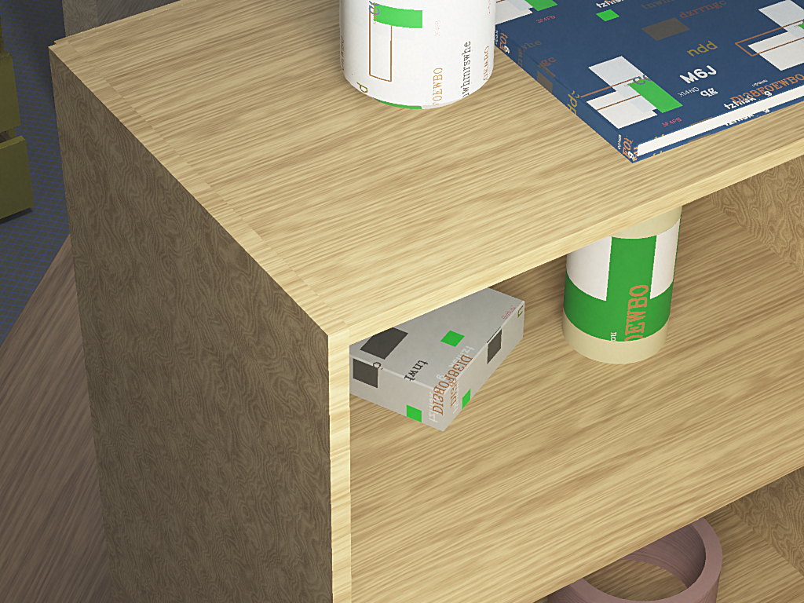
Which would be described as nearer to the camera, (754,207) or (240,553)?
(240,553)

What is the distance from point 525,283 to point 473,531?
18.4cm

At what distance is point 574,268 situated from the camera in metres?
1.033

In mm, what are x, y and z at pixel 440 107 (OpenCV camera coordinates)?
(16, -81, 878)

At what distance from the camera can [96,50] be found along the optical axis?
90.9 cm

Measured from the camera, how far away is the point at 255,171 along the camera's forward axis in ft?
2.761

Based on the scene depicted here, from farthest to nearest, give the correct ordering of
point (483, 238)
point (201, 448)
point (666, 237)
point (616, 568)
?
point (616, 568) > point (666, 237) > point (201, 448) > point (483, 238)

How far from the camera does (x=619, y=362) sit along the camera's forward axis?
3.451 ft

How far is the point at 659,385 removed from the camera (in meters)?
1.040

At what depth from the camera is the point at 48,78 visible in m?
3.192

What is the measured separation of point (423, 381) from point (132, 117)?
21.4 centimetres

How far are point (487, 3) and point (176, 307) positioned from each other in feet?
0.601

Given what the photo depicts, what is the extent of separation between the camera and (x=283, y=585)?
89.8cm

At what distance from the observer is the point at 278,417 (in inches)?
32.81

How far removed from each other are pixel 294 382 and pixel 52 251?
6.915 feet

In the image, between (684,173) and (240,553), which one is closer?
(684,173)

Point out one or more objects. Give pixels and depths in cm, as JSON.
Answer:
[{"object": "box", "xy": [437, 356], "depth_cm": 101.7}]

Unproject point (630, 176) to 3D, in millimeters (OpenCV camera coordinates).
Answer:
(92, -50, 841)
